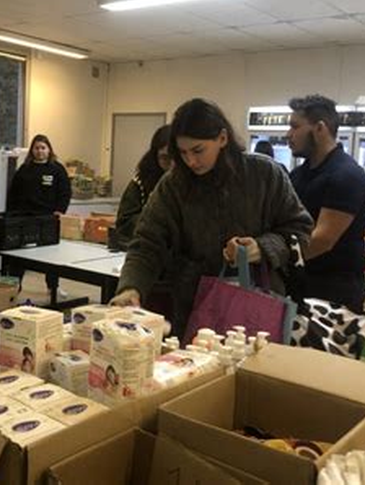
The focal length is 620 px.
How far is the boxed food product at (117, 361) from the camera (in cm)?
113.9
